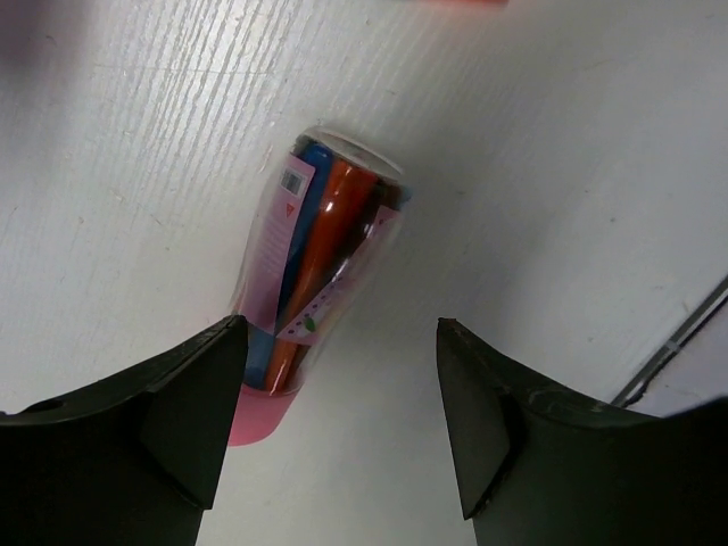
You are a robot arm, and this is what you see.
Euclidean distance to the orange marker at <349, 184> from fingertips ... 4.8 cm
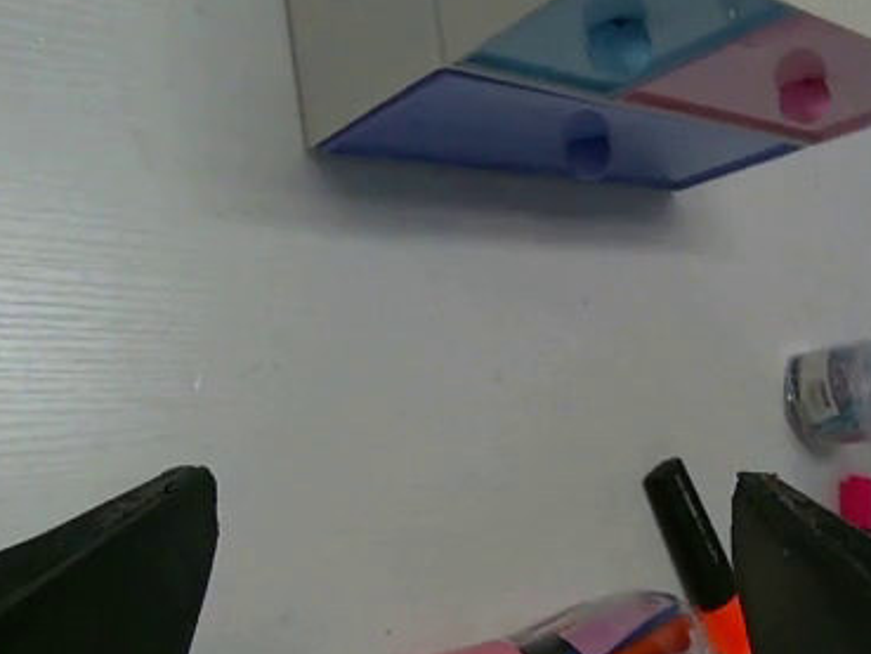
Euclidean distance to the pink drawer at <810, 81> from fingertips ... 27.0 cm
